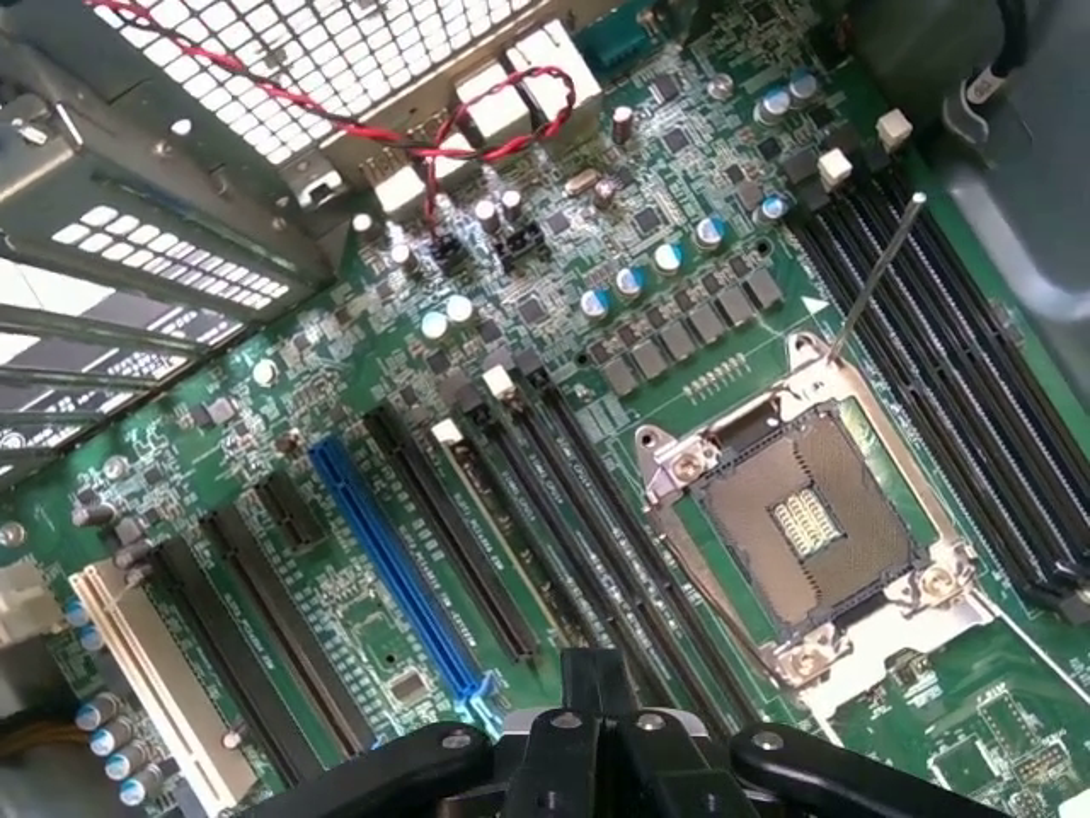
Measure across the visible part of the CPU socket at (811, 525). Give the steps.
Actual span ≈ 7.9 cm
Opposite edges: (700, 592), (918, 462)
Span in the image = √((918 − 700)² + (592 − 462)²) = 254 px
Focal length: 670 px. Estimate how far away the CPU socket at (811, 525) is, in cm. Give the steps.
Distance from the camera = focal length × actual span ÷ span in the image = 670 × 7.9 ÷ 254 = 20.8 cm
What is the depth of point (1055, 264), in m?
0.192
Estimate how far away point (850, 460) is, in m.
0.207
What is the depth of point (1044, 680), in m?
0.206
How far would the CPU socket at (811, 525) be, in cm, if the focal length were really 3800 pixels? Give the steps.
Distance from the camera = focal length × actual span ÷ span in the image = 3800 × 7.9 ÷ 254 = 118.2 cm
